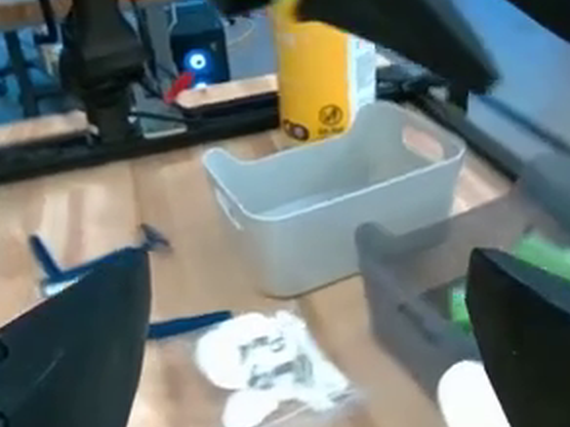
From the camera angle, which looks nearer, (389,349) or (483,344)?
(483,344)

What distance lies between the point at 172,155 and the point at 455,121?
323 mm

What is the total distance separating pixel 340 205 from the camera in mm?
468

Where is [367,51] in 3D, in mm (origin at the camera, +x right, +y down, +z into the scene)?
(84, -165, 643)

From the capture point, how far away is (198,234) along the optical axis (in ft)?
1.939

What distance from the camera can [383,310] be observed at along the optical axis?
16.67 inches

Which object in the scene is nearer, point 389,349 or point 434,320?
point 434,320

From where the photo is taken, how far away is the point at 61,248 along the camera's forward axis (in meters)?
0.592

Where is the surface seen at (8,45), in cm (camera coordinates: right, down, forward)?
(-118.4, -71.9, 264.3)

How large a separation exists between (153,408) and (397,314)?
0.171 meters

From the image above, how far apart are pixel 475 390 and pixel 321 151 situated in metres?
0.340

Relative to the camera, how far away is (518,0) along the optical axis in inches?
10.42

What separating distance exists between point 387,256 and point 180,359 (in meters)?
0.165

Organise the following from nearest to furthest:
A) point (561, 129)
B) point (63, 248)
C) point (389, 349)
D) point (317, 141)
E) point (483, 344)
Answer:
point (483, 344) → point (389, 349) → point (63, 248) → point (317, 141) → point (561, 129)

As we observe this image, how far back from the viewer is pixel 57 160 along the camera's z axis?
0.717 metres

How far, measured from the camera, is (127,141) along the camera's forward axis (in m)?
0.739

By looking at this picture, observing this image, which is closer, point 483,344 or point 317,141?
point 483,344

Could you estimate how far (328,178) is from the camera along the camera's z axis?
623 millimetres

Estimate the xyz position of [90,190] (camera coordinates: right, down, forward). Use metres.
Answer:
(-0.211, -0.026, 0.685)

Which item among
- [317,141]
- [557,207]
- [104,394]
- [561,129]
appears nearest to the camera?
[104,394]

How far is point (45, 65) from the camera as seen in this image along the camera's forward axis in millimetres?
2790

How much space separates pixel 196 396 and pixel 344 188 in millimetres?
278

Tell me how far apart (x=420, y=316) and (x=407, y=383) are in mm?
78
